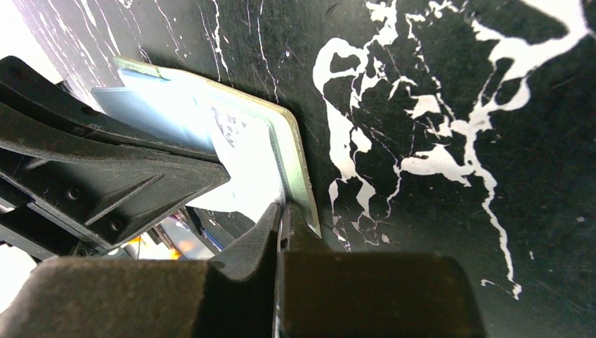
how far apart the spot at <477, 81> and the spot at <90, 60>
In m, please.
0.341
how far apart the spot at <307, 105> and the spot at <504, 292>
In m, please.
0.084
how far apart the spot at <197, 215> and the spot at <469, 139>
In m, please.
0.348
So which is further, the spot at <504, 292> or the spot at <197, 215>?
spot at <197, 215>
